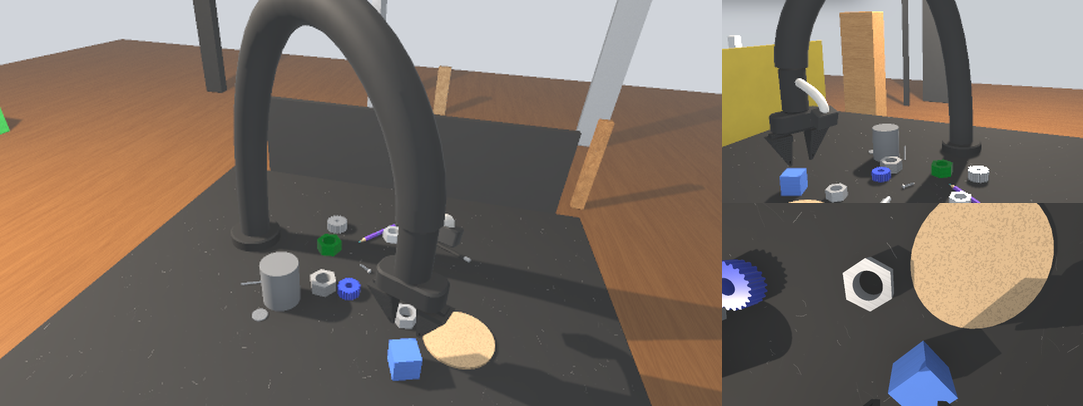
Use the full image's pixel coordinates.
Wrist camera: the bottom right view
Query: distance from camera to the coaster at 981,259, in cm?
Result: 12.9 centimetres
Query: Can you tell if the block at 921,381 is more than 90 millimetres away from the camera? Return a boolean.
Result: true
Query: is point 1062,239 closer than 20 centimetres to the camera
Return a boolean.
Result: true
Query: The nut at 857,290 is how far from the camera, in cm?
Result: 13.3 centimetres
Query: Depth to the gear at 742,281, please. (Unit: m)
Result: 0.131 metres
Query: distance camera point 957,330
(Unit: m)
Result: 0.150 metres
